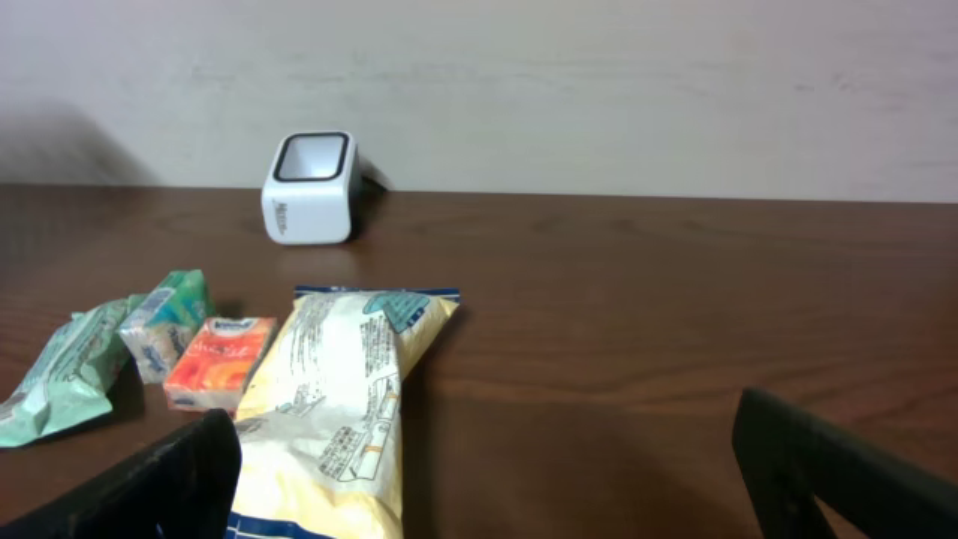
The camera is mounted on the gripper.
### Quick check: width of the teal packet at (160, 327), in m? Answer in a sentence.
Side to side, the width of the teal packet at (160, 327) is about 0.043 m.

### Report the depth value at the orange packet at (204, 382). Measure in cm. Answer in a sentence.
The orange packet at (204, 382) is at a depth of 30.3 cm.

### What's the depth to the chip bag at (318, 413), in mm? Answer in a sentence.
In this image, the depth of the chip bag at (318, 413) is roughly 262 mm.

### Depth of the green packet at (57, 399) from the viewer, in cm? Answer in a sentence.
The green packet at (57, 399) sits 29.1 cm from the camera.

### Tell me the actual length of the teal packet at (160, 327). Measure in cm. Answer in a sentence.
In real life, the teal packet at (160, 327) is about 7.0 cm long.

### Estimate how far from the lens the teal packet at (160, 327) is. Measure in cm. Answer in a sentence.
The camera sees the teal packet at (160, 327) at a depth of 32.3 cm.

